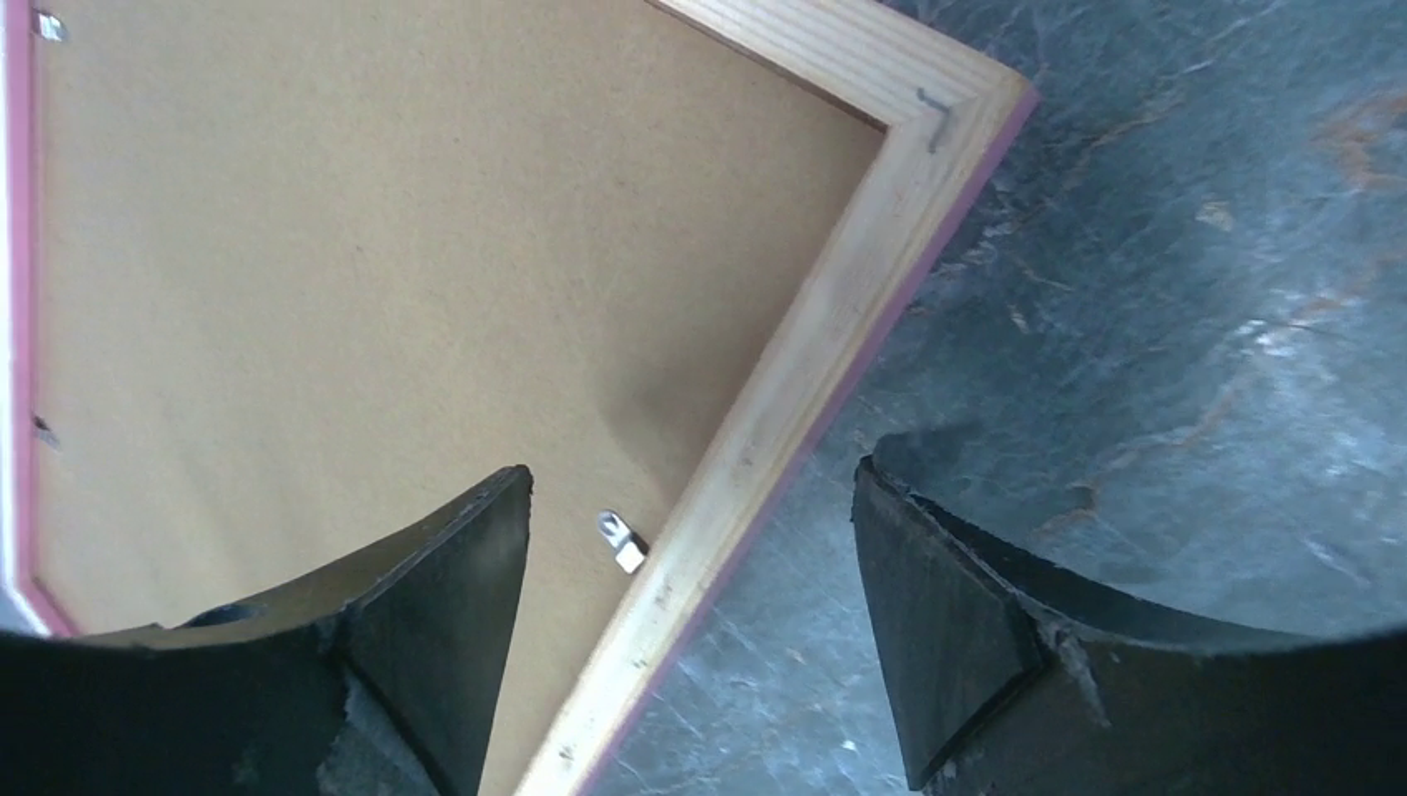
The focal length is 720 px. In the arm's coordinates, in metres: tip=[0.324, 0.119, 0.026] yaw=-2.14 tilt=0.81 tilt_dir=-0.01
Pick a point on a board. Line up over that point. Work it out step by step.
Board: at (442, 232)
Going straight down, the gripper lands at: (724, 462)
Offset right in the image ≈ -0.088 m
Offset up in the image ≈ 0.050 m
Image right, in the arm's axes = (cos(yaw), sin(yaw)) = (cos(-2.14), sin(-2.14)) = (-0.539, -0.842)
Image up, in the arm's axes = (-sin(yaw), cos(yaw)) = (0.842, -0.539)
Move = offset right × image right + offset up × image up = -0.088 × (-0.539, -0.842) + 0.050 × (0.842, -0.539) = (0.090, 0.047) m
New position = tip + move = (0.324, 0.119) + (0.090, 0.047) = (0.414, 0.166) m
Distance to move = √(0.090² + 0.047²) = 0.102 m
Lined up before moving (within 0.02 m)? 0.102 ≥ 0.02, so no
